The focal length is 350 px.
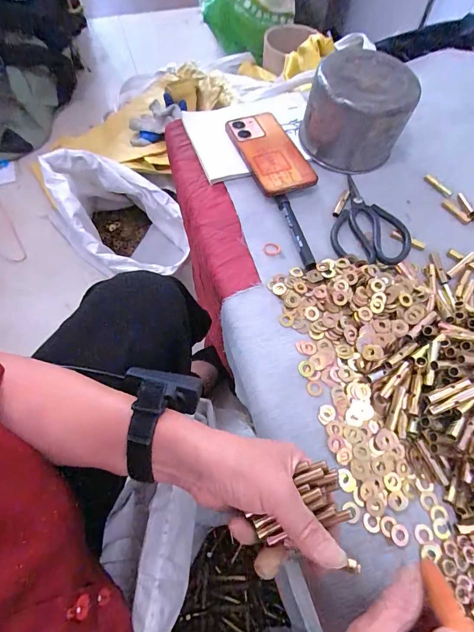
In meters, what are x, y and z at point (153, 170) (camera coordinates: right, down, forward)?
(-0.196, -0.343, 0.820)

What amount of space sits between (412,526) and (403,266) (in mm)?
267

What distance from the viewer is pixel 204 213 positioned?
1.493ft

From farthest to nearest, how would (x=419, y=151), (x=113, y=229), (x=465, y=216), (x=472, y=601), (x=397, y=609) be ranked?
1. (x=113, y=229)
2. (x=419, y=151)
3. (x=465, y=216)
4. (x=472, y=601)
5. (x=397, y=609)

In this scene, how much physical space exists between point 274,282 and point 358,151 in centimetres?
21.5

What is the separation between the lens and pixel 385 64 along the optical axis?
0.43 metres

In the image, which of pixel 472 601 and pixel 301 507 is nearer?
pixel 301 507

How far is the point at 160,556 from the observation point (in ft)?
1.05

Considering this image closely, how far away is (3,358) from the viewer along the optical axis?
29.8cm

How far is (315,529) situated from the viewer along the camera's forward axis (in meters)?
0.24

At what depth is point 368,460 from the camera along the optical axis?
328mm

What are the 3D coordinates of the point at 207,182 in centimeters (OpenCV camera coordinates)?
(-4.0, -18.0, 47.2)

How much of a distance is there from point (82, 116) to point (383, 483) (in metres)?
1.23

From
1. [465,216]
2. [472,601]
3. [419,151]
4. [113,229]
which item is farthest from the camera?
[113,229]

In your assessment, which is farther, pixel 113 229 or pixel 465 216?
pixel 113 229

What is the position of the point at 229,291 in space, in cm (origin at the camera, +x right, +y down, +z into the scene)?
(-0.8, -2.9, 40.7)

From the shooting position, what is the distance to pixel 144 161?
82.7 centimetres

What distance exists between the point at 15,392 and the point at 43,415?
2.9cm

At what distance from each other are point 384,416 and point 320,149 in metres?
0.35

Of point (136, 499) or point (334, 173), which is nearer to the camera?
point (136, 499)

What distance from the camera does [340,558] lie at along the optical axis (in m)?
0.24

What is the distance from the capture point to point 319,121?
451mm

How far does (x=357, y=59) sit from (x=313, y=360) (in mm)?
381
